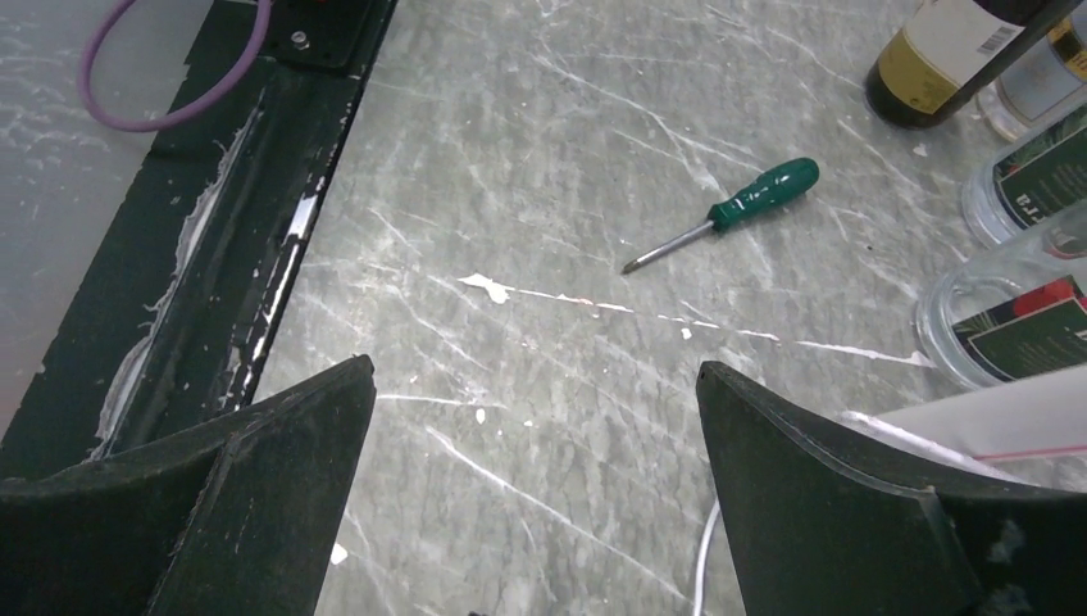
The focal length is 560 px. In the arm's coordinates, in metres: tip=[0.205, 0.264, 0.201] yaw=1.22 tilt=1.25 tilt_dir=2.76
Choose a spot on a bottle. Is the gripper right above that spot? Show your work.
Bottle: at (964, 37)
Where the gripper would land: (512, 458)
Offset right in the picture ≈ 0.289 m
Offset up in the picture ≈ 0.264 m
Picture right, in the arm's axes = (cos(yaw), sin(yaw)) = (cos(1.22), sin(1.22)) = (0.344, 0.939)
Picture up, in the arm's axes = (-sin(yaw), cos(yaw)) = (-0.939, 0.344)
Move = offset right × picture right + offset up × picture up = 0.289 × (0.344, 0.939) + 0.264 × (-0.939, 0.344) = (-0.148, 0.362) m
Target = tip + move = (0.205, 0.264) + (-0.148, 0.362) = (0.057, 0.626) m
Length of the move = √((-0.148)² + 0.362²) = 0.391 m
Lined up (within 0.02 m)? 0.391 ≥ 0.02, so no
